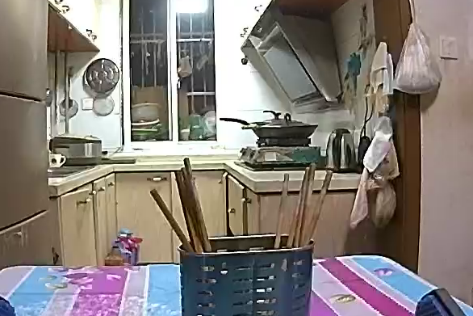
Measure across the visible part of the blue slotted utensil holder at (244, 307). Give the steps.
Real size ≈ 14.1 cm
Edges: (180, 306), (309, 301)
Apparent size = √((309 - 180)² + (306 - 301)²) = 129 px
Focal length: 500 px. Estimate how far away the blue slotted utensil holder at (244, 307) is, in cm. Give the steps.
Depth = focal length · real size / apparent size = 500 · 14.1 / 129 = 54.7 cm
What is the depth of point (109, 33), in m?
3.782
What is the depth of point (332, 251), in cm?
198.1
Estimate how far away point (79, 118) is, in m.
3.733
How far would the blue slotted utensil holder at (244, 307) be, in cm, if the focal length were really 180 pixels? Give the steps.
Depth = focal length · real size / apparent size = 180 · 14.1 / 129 = 19.7 cm
